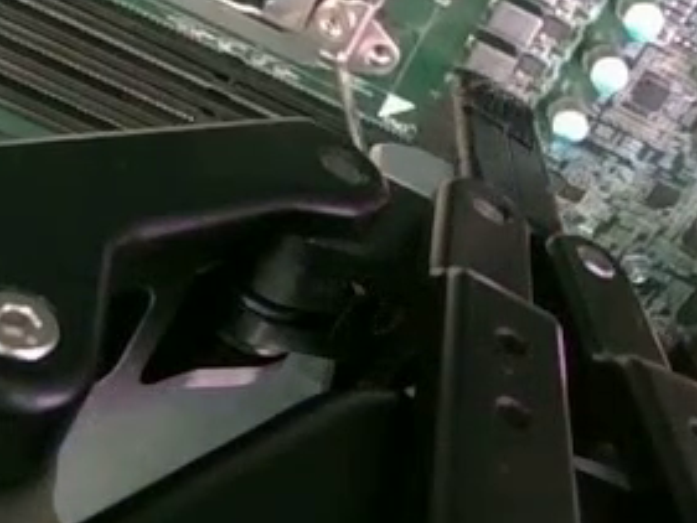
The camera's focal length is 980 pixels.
Q1. what is distance of the spot at <303, 514> to the camera
Tell me briefly.
A1. 7.5 cm.

Q2. Please compute the straight-line distance between the spot at <641, 313> and the spot at <355, 159>. Tell me briefly.
A2. Roughly 4.0 cm.

Q3. Give me the depth of the spot at <447, 459>. Tell me briefly.
A3. About 7.6 cm.

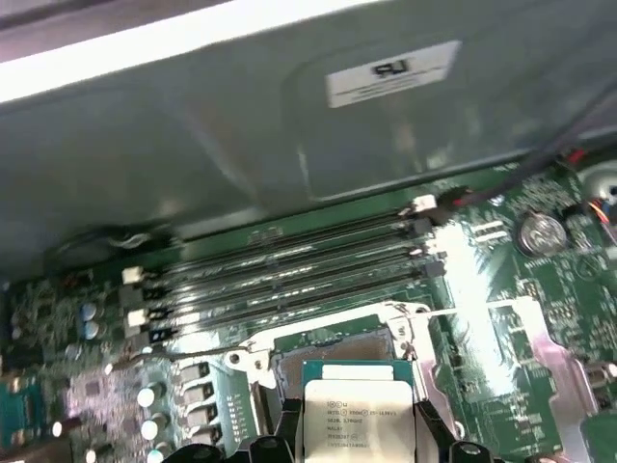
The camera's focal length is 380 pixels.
Q4. what is distance of the spot at <553, 417> to the camera
Tell me briefly.
A4. 17.7 cm.

Q5. Please compute the straight-line distance between the spot at <553, 417> and the spot at <516, 391>. Tell me briefly.
A5. Roughly 2.0 cm.

Q6. Give me the depth of the spot at <164, 215>. Tell me briefly.
A6. About 16.2 cm.

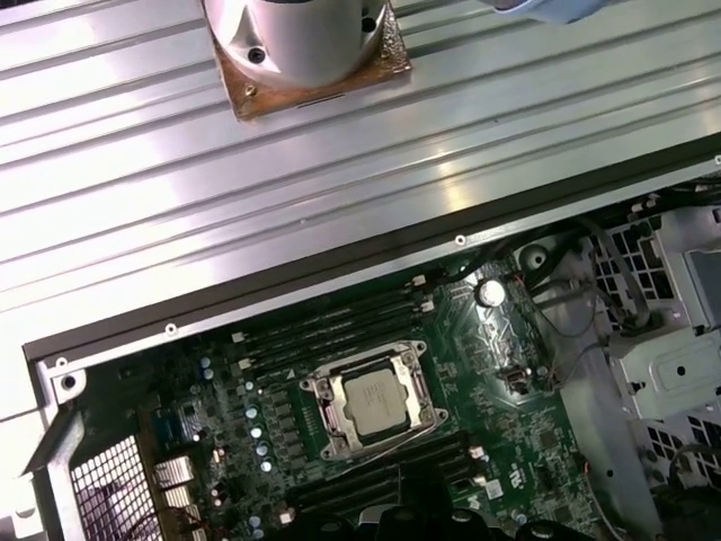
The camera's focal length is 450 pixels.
Q7. what is distance of the spot at <27, 220> to the camera
Tell me briefly.
A7. 36.8 cm.

Q8. Please compute the straight-line distance between the spot at <665, 175> and the spot at <116, 127>. Tell me briefly.
A8. Roughly 40.1 cm.

Q9. Give me the depth of the spot at <570, 72>. Tell me briefly.
A9. About 39.7 cm.

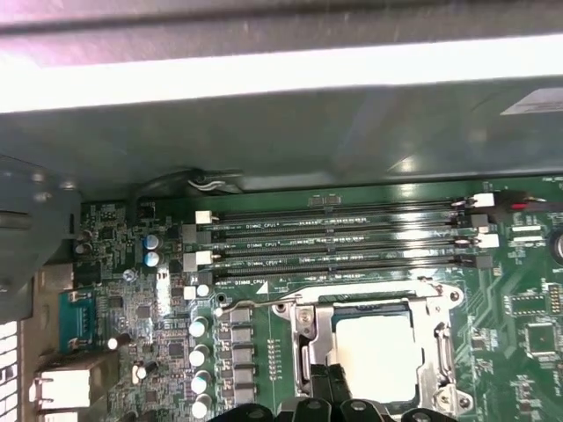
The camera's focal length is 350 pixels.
Q10. what is distance of the spot at <26, 191> to the camera
Tell me briefly.
A10. 12.5 cm.

Q11. Please compute the straight-line distance between the spot at <26, 191> and the spot at <69, 32>. Tell me briefly.
A11. Roughly 10.3 cm.

Q12. Give me the depth of the spot at <119, 18>. Tell me briefly.
A12. About 4.5 cm.

